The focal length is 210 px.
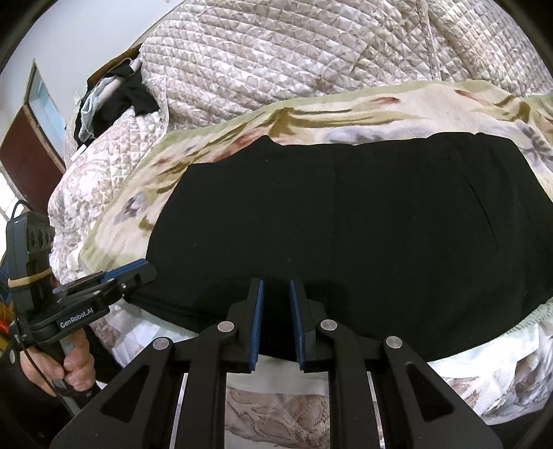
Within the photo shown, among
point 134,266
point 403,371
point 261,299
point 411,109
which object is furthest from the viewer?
point 411,109

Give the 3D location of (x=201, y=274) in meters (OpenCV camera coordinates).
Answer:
(-0.058, 0.033, 0.158)

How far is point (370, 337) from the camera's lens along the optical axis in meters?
0.095

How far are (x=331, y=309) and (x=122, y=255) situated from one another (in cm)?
28.0

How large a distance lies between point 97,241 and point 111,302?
29.1 cm

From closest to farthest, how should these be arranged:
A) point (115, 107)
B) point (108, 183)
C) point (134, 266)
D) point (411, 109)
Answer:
1. point (134, 266)
2. point (411, 109)
3. point (108, 183)
4. point (115, 107)

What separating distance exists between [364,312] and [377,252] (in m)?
0.037

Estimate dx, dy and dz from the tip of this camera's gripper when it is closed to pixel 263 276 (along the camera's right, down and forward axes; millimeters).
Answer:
(-9, -7, 9)

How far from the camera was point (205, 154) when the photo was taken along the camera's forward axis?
37.8cm

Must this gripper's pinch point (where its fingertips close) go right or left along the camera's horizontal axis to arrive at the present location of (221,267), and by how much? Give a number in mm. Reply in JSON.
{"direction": "left", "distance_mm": 42}

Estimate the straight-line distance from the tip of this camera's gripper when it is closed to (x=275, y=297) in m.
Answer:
0.005

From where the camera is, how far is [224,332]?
0.238 ft

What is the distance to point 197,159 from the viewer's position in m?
0.378

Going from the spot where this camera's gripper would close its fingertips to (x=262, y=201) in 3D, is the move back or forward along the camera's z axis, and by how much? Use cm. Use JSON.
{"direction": "forward", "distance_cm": 5.4}

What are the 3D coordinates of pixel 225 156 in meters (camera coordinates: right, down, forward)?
(-0.075, -0.113, 0.302)

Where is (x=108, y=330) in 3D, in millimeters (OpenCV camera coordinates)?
(-202, 119, 178)

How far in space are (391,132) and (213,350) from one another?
0.279 m

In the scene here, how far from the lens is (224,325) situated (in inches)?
2.99

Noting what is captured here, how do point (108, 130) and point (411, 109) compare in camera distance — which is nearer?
point (411, 109)

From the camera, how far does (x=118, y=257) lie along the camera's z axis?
9.63 inches

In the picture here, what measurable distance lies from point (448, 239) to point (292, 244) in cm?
10.8

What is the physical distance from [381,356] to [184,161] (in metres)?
0.450

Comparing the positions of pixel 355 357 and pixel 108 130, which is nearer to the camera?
pixel 355 357

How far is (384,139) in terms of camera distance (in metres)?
0.212

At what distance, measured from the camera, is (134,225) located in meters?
0.293

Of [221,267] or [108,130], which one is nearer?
[221,267]

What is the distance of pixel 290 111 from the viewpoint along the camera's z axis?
0.373 meters
